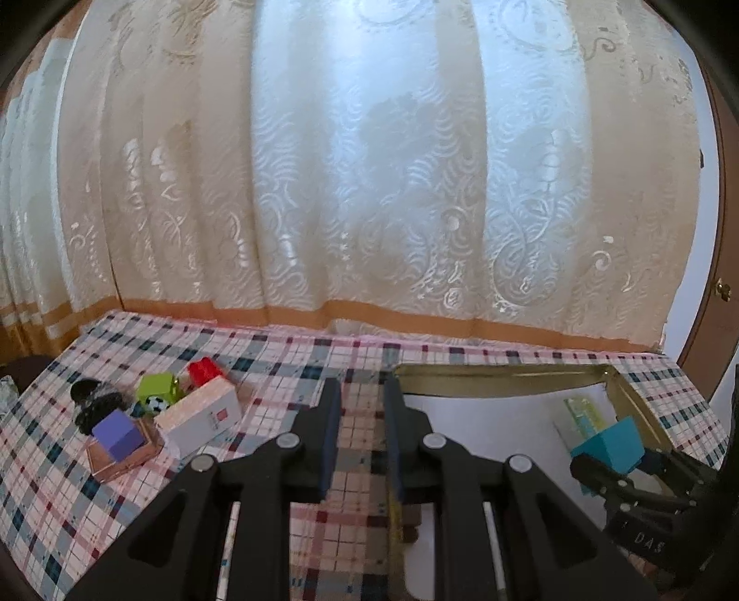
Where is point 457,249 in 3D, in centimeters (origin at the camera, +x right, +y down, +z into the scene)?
(11.1, -7.6, 30.6)

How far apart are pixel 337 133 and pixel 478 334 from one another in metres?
0.321

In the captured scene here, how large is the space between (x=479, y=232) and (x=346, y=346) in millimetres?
210

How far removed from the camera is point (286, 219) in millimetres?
296

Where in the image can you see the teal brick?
[610,446]

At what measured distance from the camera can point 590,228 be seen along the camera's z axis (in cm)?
27.4

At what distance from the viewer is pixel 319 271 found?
0.349 m

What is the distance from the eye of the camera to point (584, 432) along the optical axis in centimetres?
18.6

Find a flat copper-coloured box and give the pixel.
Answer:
[114,469]

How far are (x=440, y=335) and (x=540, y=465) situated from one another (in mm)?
216

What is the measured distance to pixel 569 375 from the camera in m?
0.255

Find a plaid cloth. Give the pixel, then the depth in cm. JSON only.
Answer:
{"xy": [277, 361], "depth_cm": 32.1}

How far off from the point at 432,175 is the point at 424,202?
3.1cm

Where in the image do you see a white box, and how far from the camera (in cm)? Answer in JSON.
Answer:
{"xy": [201, 416], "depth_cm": 19.3}

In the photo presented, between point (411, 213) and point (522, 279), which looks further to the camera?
point (522, 279)

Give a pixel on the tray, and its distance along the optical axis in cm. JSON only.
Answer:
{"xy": [499, 377], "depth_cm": 25.6}

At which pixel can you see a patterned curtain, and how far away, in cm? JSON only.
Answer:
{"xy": [370, 185], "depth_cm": 30.5}

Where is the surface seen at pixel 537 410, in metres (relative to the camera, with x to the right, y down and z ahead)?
(0.188, 0.100, 0.247)

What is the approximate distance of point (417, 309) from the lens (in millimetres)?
360

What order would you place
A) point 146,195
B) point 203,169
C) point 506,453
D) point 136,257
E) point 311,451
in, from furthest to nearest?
point 136,257 > point 146,195 > point 203,169 > point 506,453 > point 311,451

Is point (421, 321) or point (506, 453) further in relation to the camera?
point (421, 321)

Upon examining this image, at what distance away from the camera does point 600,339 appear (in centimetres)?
34.8

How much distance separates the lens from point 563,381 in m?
0.258
